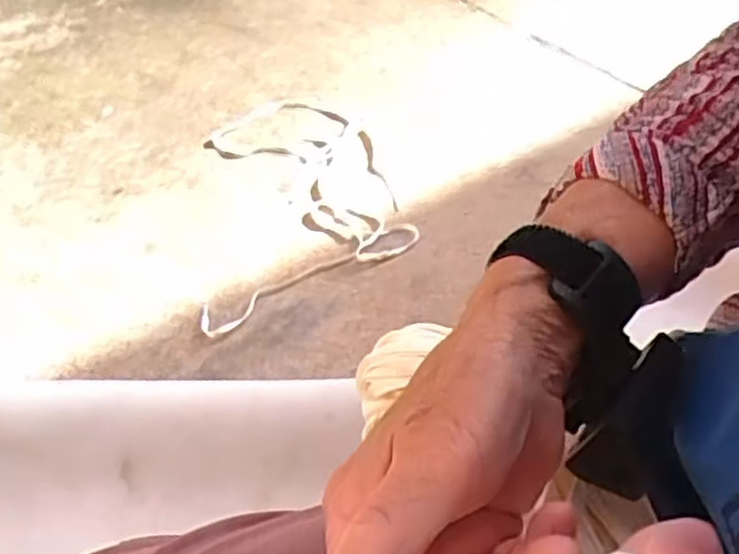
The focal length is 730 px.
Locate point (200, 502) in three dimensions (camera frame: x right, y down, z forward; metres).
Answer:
(-0.174, 0.233, 0.757)

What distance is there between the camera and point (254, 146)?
1.34 m

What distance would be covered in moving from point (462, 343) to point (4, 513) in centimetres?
71.9

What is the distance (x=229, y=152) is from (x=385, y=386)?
103.8cm

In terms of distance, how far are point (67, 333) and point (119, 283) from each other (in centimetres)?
11.9

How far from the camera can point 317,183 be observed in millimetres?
1211

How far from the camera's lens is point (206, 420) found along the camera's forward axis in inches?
31.75

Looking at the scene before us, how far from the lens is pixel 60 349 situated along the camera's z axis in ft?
3.35

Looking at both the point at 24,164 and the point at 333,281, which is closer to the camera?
the point at 333,281

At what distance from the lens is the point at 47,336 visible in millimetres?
1051

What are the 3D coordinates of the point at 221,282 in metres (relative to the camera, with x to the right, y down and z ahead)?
(-0.235, 0.009, 1.165)

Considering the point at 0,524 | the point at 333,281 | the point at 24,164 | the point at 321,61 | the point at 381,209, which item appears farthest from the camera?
the point at 321,61

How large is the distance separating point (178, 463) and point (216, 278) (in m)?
0.44

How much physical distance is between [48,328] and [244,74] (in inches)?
28.38

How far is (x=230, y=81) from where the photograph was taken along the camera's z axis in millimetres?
1559

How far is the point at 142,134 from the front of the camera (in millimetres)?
1385

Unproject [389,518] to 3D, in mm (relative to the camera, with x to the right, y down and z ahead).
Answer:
(5, 64, 193)

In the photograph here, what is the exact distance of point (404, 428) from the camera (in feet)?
0.71

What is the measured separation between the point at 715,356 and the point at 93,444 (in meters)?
0.69

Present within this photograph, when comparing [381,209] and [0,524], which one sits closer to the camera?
[0,524]

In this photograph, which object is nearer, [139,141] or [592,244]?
[592,244]

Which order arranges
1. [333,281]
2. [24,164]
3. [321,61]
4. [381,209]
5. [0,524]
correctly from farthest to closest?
[321,61], [24,164], [381,209], [333,281], [0,524]

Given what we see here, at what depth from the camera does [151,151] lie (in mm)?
1289
